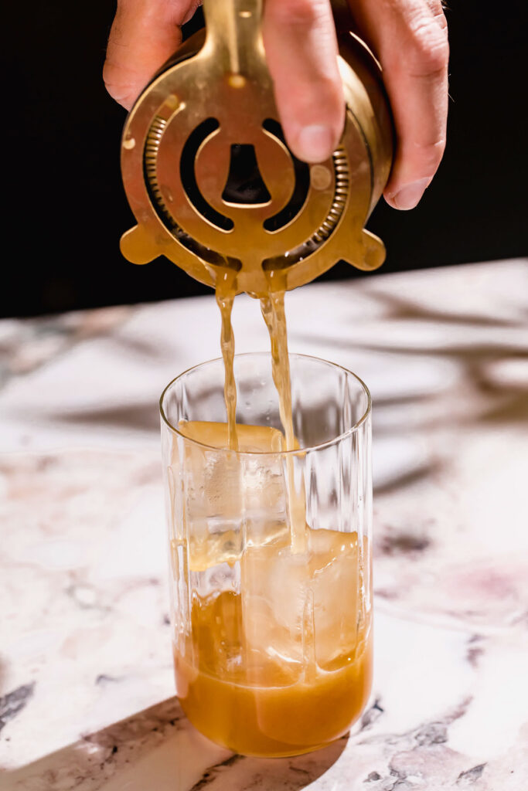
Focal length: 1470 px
[request] distance camera the glass rim
(Unit: centimeters)
[reply] 49.9
[request] From the camera, how far is the large ice cube seen at (229, 490) in centimeters?
[reply] 51.8
[request] How far are the large ice cube seen at (229, 490) and the glass rim seen at (270, 453) from each other in centimeters?
[reply] 2.7
[request] What's the spatial distance between the spot at (237, 573) and the spot at (62, 586) in centimeters?
[reply] 13.8
[request] Give the depth of the spot at (237, 573) relative to the camera. (Unit: centimeters)
[reply] 53.1
[request] From this vantage point, how far off is the spot at (1, 553) in centimeters?
[reply] 66.1
[request] What's the depth to the spot at (414, 487) in centimeters?
[reply] 70.3
[request] Where along the depth axis is the spot at (62, 586), counting from the camera in centimeters?
[reply] 64.3
